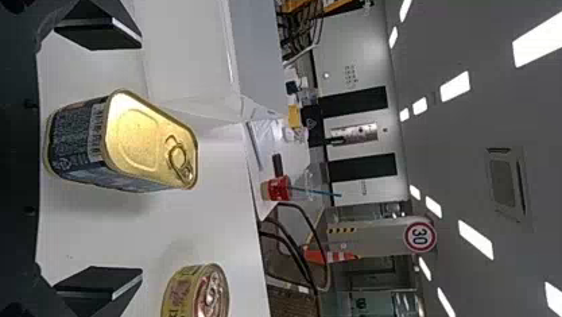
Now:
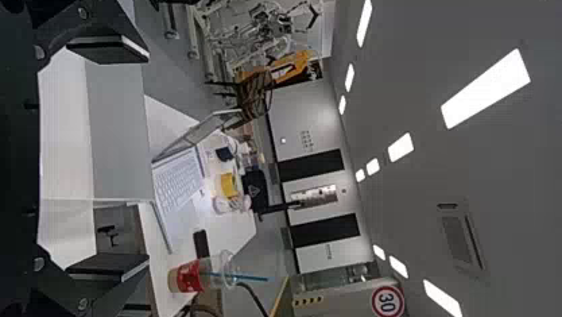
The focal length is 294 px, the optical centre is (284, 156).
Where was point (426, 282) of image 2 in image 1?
[460, 222]
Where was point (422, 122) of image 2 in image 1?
[486, 59]
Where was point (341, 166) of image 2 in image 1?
[385, 104]
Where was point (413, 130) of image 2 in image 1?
[473, 68]
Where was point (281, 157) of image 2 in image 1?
[322, 92]
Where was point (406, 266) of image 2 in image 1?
[441, 207]
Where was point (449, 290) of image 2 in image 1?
[484, 231]
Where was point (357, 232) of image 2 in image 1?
[395, 172]
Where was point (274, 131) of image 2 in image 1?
[317, 66]
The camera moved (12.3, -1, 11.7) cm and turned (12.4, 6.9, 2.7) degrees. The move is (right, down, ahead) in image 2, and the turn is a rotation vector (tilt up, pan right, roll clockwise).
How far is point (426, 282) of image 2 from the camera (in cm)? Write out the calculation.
In image 1: (460, 222)
Lens distortion: small
Without the rotation = (460, 222) rotated by (-12.4, -6.9, -2.7) degrees = (429, 279)
Parallax in x = 429 - 426 = 3 px, too small to triangulate
Estimated depth ≈ 457.8 cm
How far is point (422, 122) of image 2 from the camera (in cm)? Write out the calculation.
In image 1: (486, 59)
Lens distortion: small
Without the rotation = (486, 59) rotated by (-12.4, -6.9, -2.7) degrees = (427, 123)
Parallax in x = 427 - 422 = 5 px, too small to triangulate
Estimated depth ≈ 383.1 cm
